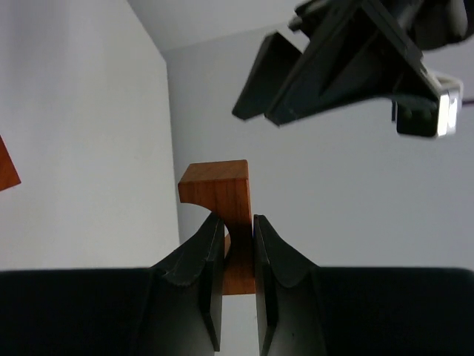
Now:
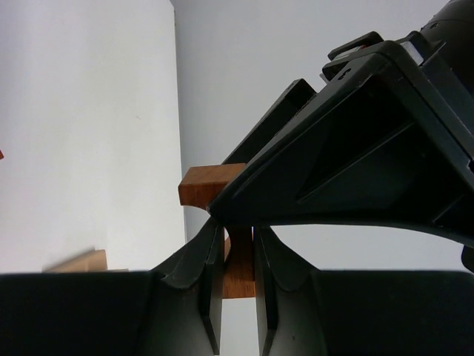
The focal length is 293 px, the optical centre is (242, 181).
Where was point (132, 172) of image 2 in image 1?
[131, 208]
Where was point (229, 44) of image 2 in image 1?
[218, 93]
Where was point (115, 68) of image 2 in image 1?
[116, 113]
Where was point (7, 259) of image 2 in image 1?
hidden
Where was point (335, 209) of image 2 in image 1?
moved
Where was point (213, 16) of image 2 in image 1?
[202, 70]
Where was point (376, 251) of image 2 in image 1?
hidden
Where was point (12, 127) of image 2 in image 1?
[26, 160]
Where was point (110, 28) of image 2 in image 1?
[112, 79]
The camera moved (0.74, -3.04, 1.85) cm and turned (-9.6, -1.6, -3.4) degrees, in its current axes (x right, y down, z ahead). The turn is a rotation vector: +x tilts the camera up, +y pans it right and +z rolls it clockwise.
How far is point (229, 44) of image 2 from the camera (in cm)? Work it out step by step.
Match in image 1: (218, 93)
Lens distortion: small
With the camera's turn undone = (218, 93) rotated by (9.6, 1.6, 3.4) degrees = (232, 35)
Disparity in y = 35 - 44 = -9 px, too small to triangulate
Depth by eye ≈ 74.4 cm
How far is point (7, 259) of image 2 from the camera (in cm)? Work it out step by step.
Match in image 1: hidden, so can't triangulate
Depth by eye ≈ 23.5 cm
